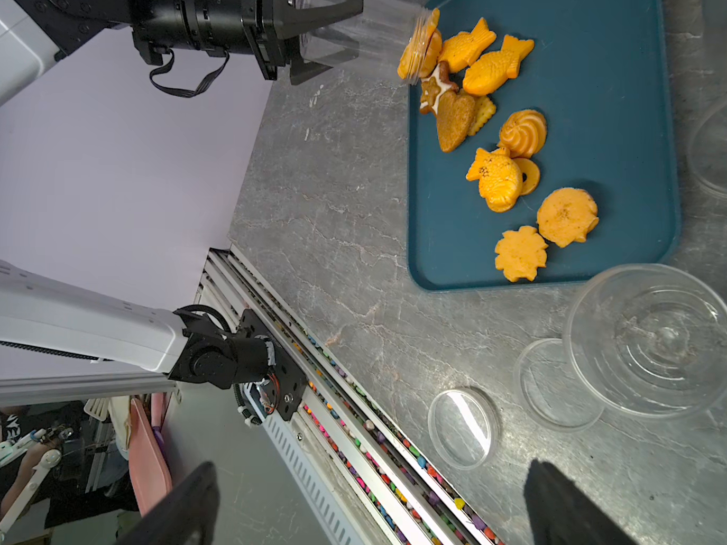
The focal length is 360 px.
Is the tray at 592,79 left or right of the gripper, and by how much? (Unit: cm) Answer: Right 17.3cm
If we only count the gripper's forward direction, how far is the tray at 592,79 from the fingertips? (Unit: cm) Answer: 26.0cm
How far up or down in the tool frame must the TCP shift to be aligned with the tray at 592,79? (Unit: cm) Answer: Up 9.7cm
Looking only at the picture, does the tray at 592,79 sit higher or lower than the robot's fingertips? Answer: Higher
